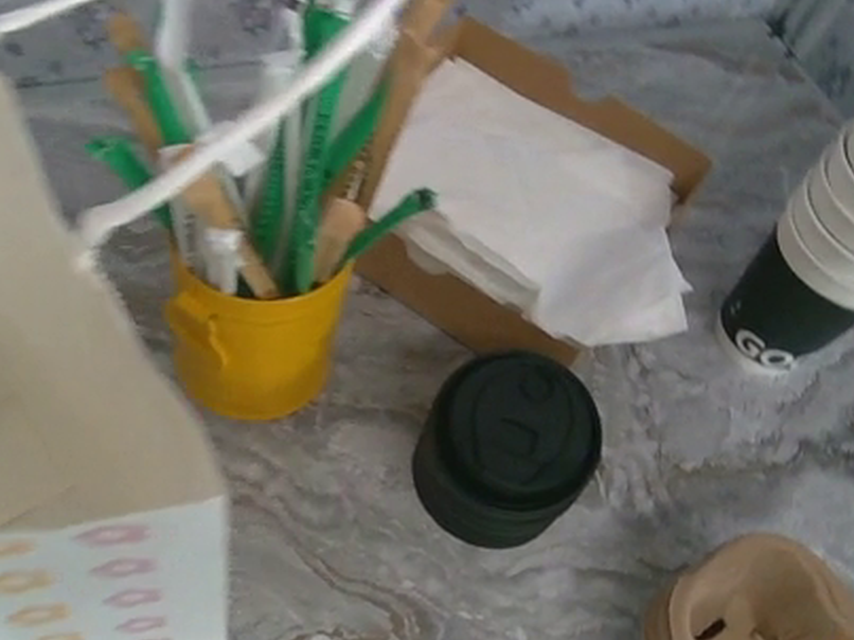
**Question:** To get to the black coffee cup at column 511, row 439, must the brown two-cup pulp carrier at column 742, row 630 move right or left in the picture?
**Answer:** left

**Question:** In terms of width, is the black coffee cup smaller than 11 cm?
**Answer:** Yes

